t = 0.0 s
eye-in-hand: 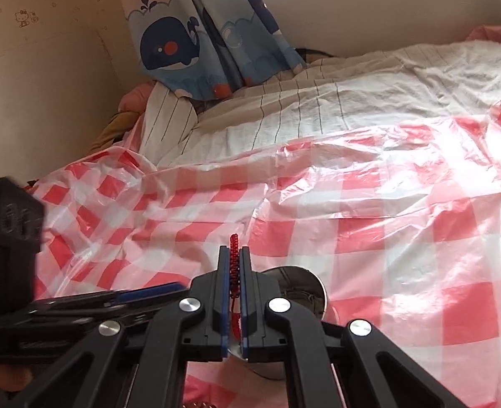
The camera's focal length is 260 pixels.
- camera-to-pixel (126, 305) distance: 0.115 meters
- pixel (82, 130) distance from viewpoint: 0.890 meters
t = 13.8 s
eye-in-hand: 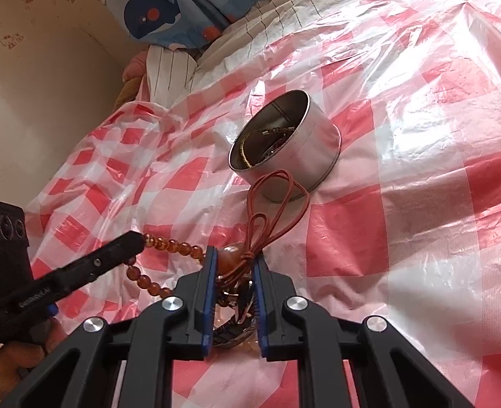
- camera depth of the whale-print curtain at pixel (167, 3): 0.718 meters
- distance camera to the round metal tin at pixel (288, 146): 0.188 meters
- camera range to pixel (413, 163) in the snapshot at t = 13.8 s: 0.138 meters
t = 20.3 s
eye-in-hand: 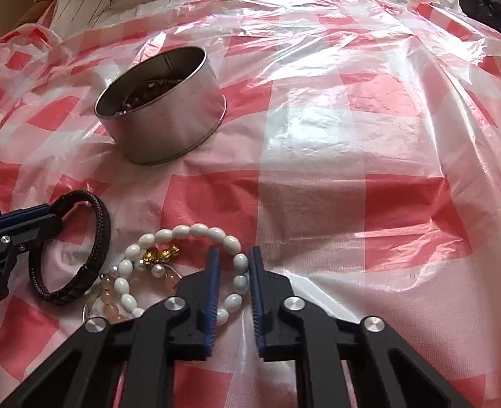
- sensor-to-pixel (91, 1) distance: 0.472 meters
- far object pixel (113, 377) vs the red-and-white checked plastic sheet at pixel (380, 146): The red-and-white checked plastic sheet at pixel (380, 146)
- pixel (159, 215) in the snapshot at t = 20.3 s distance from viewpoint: 0.141 meters
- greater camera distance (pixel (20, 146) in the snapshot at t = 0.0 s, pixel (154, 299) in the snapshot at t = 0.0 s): Pixel (20, 146) in the snapshot at t = 0.0 s
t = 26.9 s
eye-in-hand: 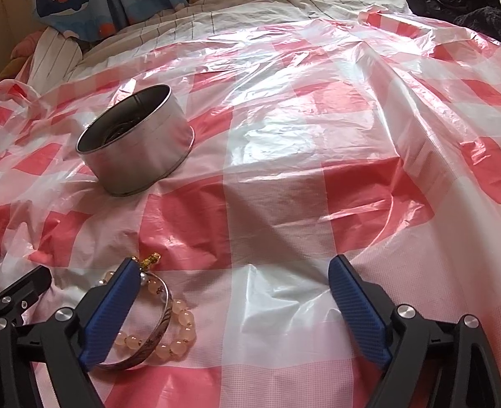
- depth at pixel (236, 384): 0.087 meters
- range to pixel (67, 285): 0.133 meters
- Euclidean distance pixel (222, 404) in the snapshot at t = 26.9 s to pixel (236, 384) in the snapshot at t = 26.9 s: 0.011 meters
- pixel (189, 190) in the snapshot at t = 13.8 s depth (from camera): 0.314 meters
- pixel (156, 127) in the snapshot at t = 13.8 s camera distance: 0.631 meters
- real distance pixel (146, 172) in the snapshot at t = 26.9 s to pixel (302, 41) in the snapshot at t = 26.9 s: 0.334 meters
